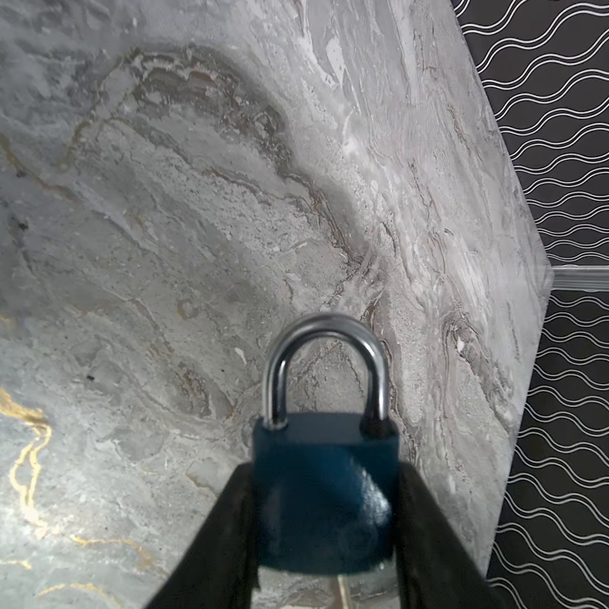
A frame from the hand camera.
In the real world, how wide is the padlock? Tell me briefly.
About 36 mm.
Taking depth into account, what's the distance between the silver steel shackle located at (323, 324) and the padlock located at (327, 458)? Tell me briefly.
30 mm or so.
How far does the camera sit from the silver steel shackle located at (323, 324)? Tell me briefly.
Roughly 86 mm.
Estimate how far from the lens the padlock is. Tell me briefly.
82 mm.
